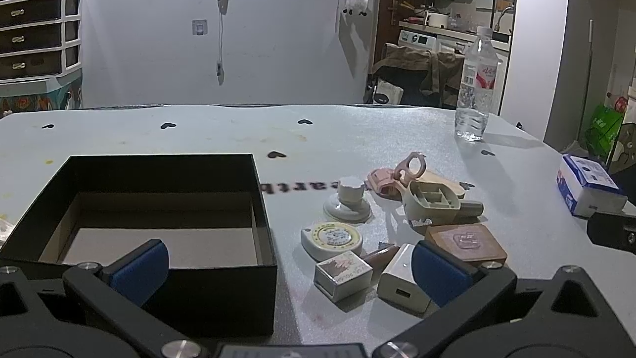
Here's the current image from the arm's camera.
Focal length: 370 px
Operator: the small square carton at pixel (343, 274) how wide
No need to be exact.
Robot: 45 mm.
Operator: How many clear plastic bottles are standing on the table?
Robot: One
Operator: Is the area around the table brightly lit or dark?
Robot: Brightly lit
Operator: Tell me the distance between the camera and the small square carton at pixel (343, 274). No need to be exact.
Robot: 284 mm.
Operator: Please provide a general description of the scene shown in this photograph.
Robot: A white table holds an open black box on the left and a cluster of small objects, mostly white, pink and brown, near the centre and right. Dark gripper parts with blue pads appear in the foreground. Behind the table are a pale wall, a set of drawers and a doorway leading to another room.
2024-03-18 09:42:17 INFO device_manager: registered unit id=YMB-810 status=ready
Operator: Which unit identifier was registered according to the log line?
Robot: YMB-810
